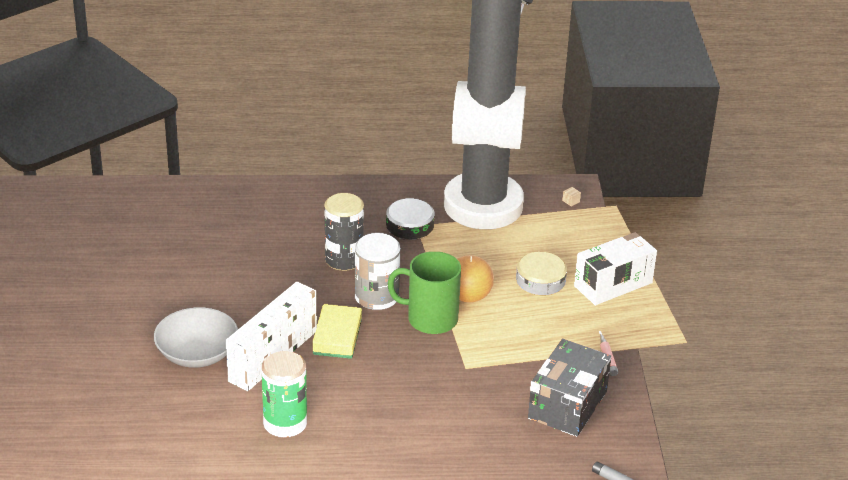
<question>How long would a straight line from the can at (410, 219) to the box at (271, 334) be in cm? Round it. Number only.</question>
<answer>42</answer>
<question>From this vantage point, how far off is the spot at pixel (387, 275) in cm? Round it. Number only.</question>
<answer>266</answer>
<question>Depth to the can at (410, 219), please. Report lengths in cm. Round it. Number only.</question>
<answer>285</answer>
